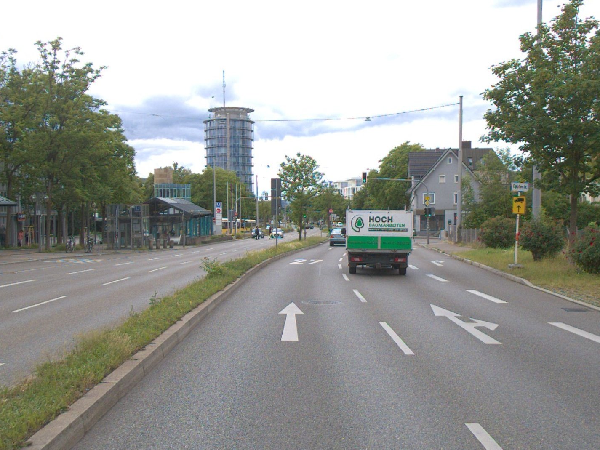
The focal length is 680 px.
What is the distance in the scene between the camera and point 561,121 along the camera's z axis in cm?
2094

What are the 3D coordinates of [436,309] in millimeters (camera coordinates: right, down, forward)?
(2637, 1554, 13152)

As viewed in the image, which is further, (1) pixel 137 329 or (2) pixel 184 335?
(2) pixel 184 335

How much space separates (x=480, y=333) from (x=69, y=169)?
1816 inches

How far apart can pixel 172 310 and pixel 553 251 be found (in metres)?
20.2

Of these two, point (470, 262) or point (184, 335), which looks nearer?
point (184, 335)

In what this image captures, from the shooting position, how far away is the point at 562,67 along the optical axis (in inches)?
937

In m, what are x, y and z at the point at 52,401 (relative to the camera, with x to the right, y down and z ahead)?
(-1.88, 1.28, 5.18)

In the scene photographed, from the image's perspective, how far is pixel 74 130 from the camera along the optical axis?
2034 inches

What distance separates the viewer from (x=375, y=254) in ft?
76.5

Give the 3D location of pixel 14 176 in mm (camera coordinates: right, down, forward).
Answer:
(-22219, -3590, 53235)

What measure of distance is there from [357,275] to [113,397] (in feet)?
56.1

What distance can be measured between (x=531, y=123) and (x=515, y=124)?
107 inches

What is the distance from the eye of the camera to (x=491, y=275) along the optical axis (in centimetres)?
2224

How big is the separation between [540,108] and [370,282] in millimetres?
8023

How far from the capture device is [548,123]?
22864mm

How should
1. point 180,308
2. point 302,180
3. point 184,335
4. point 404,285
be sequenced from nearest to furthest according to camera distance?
point 184,335, point 180,308, point 404,285, point 302,180

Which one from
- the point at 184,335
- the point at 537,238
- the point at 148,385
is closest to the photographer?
the point at 148,385

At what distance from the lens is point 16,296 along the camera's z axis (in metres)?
16.6

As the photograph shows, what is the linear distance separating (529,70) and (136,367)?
19651 mm

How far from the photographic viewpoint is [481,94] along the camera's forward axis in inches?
914

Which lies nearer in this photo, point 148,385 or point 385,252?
point 148,385

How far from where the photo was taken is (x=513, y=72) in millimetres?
24237
